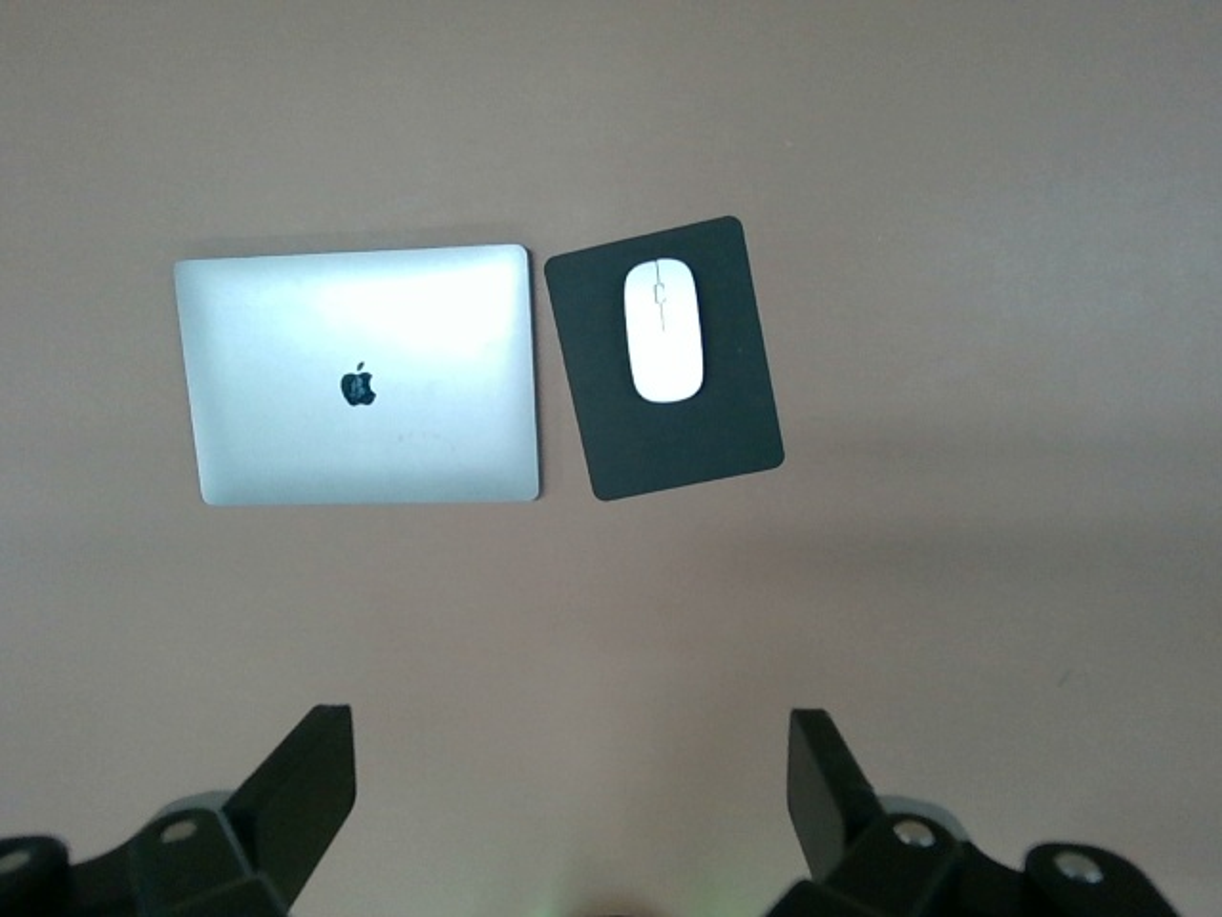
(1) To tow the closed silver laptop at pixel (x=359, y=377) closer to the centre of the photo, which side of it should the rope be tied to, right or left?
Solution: right
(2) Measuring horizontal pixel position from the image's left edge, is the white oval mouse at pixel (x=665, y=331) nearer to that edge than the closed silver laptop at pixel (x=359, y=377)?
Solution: no
